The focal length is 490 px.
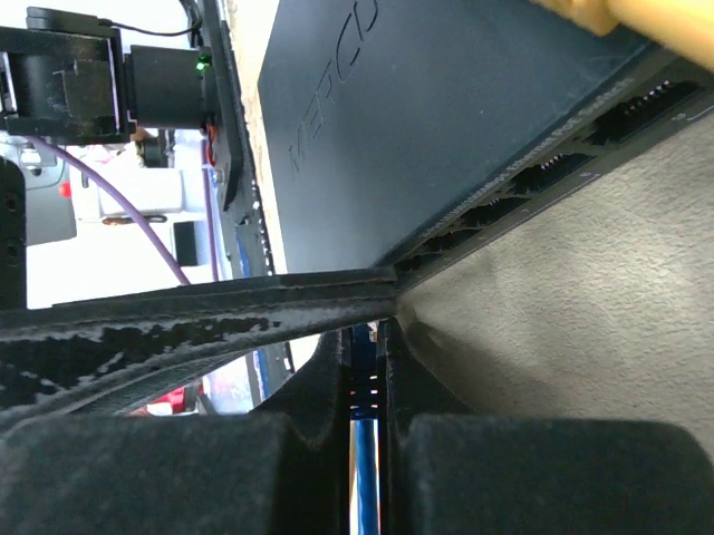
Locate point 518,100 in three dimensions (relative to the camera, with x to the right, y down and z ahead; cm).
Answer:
(2.1, -2.1, 6.2)

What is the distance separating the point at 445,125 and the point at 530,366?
53 mm

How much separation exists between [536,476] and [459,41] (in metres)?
0.064

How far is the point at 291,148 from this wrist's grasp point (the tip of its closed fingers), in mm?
70

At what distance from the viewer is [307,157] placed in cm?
14.2

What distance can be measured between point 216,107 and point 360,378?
1.122ft

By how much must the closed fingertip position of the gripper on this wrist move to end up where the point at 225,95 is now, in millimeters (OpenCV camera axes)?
(-103, -160, 226)

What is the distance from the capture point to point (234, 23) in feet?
1.182

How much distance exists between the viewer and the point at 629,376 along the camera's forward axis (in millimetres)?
77

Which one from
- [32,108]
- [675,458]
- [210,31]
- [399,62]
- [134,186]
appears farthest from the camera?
[134,186]

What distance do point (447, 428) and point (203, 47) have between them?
1.382 ft

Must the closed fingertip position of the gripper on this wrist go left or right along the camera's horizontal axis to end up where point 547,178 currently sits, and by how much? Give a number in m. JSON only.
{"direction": "right", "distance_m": 0.027}

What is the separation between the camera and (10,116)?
0.328 m

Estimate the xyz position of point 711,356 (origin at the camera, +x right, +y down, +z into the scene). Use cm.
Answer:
(4.9, 1.2, 6.5)

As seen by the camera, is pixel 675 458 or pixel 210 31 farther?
pixel 210 31

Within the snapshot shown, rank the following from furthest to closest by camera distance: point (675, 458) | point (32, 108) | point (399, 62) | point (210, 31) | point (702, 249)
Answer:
1. point (210, 31)
2. point (32, 108)
3. point (399, 62)
4. point (702, 249)
5. point (675, 458)

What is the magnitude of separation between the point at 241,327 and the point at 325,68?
82 millimetres

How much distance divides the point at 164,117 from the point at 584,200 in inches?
14.89

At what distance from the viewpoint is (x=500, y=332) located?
10.7 cm

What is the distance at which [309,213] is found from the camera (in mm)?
144

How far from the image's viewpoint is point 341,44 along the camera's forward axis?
0.376 ft

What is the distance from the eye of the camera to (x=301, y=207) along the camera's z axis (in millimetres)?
151

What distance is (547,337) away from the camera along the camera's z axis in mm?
93

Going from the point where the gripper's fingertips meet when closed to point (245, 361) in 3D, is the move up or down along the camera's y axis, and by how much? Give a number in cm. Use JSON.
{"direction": "down", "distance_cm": 4.6}

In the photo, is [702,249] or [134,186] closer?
[702,249]

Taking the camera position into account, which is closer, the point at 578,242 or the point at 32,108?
the point at 578,242

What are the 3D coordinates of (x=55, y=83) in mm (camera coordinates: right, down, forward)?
(-204, -125, 332)
